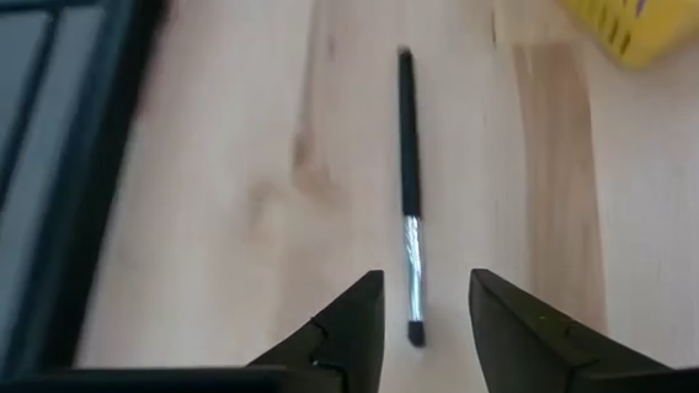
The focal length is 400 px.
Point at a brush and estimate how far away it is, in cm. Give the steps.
Position in the image: (409, 155)
Opposite edges: (404, 48), (418, 346)
Size in pixels = √((418 - 404)² + (346 - 48)²) = 298 px
Real size ≈ 13.4 cm
Distance = focal length · real size / size in pixels = 400 · 13.4 / 298 = 18.0 cm
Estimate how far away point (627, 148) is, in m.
0.159
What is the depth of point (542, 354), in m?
0.066
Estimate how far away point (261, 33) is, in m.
0.213
